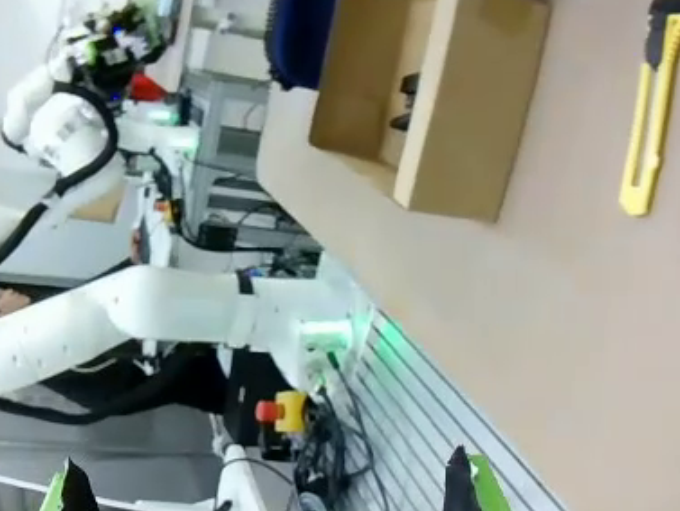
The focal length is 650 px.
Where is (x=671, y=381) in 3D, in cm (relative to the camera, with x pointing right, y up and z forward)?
(19.9, -7.2, 35.4)

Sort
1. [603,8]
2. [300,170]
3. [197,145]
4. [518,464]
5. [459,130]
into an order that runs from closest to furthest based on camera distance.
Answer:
[603,8], [459,130], [518,464], [300,170], [197,145]

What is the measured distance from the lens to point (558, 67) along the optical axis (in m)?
0.471

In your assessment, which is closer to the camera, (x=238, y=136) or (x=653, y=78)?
(x=653, y=78)

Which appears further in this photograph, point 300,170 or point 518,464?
point 300,170

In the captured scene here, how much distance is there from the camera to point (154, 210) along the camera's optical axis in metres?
2.692

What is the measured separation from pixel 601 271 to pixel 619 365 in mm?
63

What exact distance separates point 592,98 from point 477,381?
243 mm

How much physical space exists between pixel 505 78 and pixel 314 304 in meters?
0.615

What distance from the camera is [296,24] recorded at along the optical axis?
2.669ft

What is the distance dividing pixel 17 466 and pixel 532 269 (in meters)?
3.943

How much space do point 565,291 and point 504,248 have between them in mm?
81

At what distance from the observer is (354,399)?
102.1cm

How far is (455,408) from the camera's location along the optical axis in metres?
0.795

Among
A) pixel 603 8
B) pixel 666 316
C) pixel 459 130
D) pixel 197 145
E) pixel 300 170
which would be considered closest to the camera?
pixel 666 316

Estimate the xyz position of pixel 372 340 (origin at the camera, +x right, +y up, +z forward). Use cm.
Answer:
(5.0, -12.8, 99.6)

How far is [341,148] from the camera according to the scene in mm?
710

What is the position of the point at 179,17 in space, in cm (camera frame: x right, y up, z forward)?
(-55.8, 86.1, 221.6)

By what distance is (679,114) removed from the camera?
365 mm

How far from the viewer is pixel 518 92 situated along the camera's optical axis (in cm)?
49.5

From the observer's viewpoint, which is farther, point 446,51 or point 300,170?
point 300,170

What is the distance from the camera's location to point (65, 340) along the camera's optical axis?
0.873 metres

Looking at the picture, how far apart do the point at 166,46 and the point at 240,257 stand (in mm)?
934
